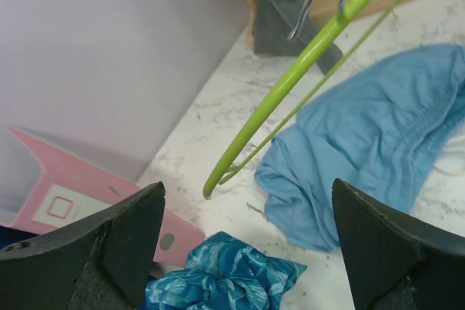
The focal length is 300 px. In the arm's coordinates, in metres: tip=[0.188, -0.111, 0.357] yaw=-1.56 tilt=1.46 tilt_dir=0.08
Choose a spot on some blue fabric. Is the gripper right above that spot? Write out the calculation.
Blue fabric: pixel (229, 283)
Spot straight below the gripper: (387, 283)
Offset right in the picture: about -0.158 m
Offset up in the picture: about -0.003 m
Picture right, in the arm's axes = (cos(yaw), sin(yaw)) = (cos(-1.56), sin(-1.56)) = (0.011, -1.000)
Picture up, in the arm's axes = (-sin(yaw), cos(yaw)) = (1.000, 0.011)
Move = offset right * picture right + offset up * picture up = -0.158 * (0.011, -1.000) + (-0.003) * (1.000, 0.011) = (-0.005, 0.158) m
Goal = tip + move = (0.188, -0.111) + (-0.005, 0.158) = (0.183, 0.047) m
Distance to move = sqrt((-0.005)^2 + 0.158^2) = 0.158 m
Lined up (within 0.02 m)? 0.158 >= 0.02, so no
